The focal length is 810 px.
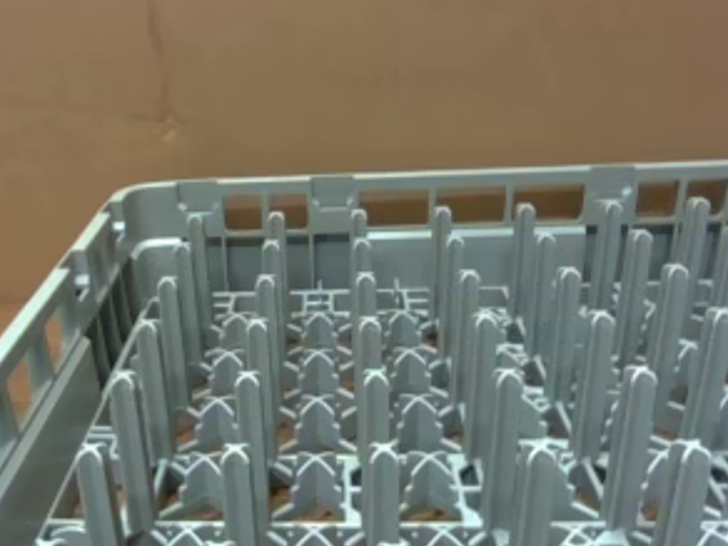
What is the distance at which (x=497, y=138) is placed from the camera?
596 millimetres

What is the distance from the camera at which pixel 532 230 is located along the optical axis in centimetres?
55.4

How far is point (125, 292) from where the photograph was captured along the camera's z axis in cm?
52.4

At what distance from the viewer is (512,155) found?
60.1cm

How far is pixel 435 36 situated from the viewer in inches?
22.40

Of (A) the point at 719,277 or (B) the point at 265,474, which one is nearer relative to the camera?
(B) the point at 265,474

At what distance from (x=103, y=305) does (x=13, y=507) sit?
182 mm

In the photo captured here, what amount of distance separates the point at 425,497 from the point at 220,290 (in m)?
0.254

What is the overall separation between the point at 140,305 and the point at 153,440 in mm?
150

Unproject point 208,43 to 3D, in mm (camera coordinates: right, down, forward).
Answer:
(-110, -160, 567)

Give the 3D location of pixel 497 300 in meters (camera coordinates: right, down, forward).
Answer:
(0.090, 0.020, 0.575)

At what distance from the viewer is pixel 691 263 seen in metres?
0.573

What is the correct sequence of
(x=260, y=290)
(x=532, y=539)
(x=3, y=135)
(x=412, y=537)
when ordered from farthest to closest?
(x=3, y=135) > (x=260, y=290) > (x=412, y=537) > (x=532, y=539)

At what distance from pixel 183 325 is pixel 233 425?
10.2cm

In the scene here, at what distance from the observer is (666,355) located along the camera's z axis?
0.478m

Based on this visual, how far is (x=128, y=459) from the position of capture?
0.357 metres

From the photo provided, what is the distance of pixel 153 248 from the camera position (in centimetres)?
55.2

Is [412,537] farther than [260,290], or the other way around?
[260,290]

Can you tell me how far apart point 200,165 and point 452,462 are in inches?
12.19

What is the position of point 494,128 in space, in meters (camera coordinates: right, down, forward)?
(0.090, -0.101, 0.593)

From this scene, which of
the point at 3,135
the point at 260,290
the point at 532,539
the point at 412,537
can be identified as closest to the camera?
the point at 532,539

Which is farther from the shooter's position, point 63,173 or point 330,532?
point 63,173

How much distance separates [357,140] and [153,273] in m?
0.175
